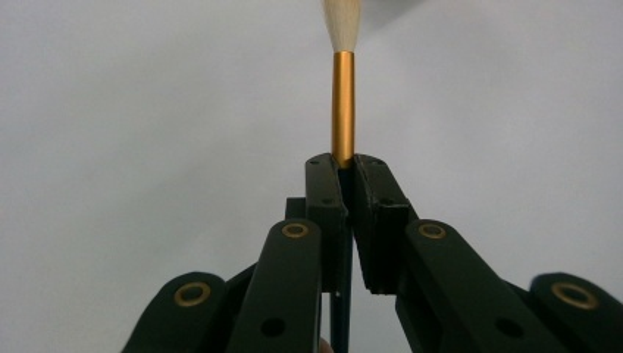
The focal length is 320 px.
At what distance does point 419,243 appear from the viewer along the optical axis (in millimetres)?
70

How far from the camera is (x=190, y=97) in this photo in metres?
0.181

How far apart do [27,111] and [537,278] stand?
0.230m

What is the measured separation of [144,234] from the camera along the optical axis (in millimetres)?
160

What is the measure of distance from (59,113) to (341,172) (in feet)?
0.543

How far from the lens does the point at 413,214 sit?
8.1 centimetres

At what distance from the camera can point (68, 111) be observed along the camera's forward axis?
0.563ft

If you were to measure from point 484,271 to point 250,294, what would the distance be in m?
0.044

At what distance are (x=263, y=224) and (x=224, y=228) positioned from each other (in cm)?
2.1

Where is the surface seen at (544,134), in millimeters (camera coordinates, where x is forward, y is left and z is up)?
(203, -150, 27)

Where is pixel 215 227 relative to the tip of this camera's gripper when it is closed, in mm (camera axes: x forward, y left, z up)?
(54, 60, -24)

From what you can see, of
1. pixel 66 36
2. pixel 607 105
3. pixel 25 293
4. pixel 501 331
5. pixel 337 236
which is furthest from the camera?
pixel 607 105

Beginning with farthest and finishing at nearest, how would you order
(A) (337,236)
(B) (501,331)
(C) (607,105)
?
1. (C) (607,105)
2. (A) (337,236)
3. (B) (501,331)

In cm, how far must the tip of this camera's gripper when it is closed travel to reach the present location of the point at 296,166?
6.9

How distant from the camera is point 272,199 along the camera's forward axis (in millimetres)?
172

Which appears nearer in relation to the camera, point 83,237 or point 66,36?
point 83,237

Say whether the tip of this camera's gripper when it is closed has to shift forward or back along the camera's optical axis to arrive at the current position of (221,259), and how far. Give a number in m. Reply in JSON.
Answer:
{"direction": "forward", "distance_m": 0.050}

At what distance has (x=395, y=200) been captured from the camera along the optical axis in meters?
0.080

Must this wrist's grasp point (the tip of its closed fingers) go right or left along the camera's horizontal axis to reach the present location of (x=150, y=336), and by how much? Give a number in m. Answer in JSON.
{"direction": "left", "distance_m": 0.035}

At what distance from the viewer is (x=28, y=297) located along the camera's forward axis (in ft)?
0.485

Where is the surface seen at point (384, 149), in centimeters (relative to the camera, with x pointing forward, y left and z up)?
(18.7, -4.3, 1.6)

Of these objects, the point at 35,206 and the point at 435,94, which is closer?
the point at 35,206

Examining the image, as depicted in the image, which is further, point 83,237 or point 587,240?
point 587,240

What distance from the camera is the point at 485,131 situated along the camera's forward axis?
19.8 centimetres

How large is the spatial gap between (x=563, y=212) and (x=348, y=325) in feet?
0.558

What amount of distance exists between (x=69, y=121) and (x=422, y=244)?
190 mm

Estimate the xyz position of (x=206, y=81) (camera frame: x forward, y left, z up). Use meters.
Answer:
(0.185, 0.061, 0.055)
